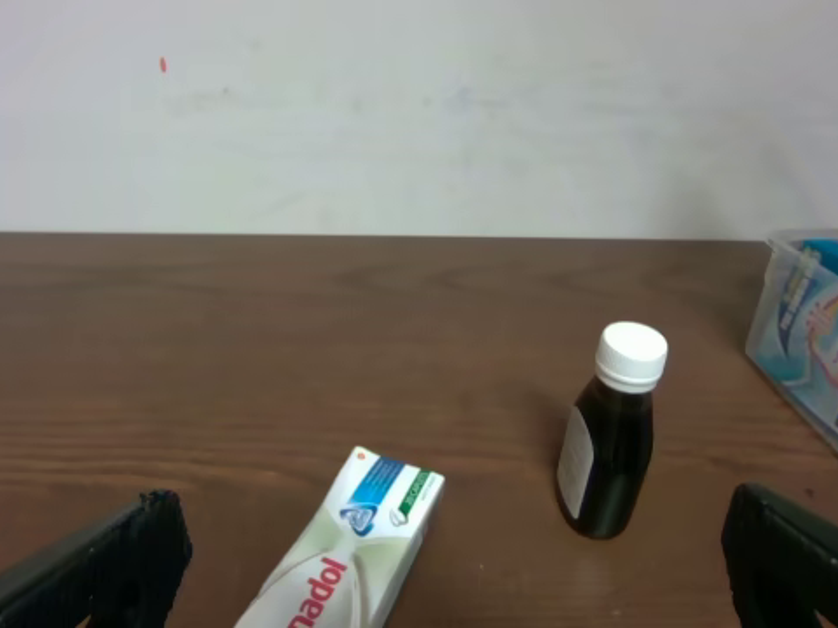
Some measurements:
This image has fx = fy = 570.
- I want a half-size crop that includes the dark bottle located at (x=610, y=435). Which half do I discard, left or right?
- left
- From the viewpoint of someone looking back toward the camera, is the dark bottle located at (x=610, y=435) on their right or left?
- left
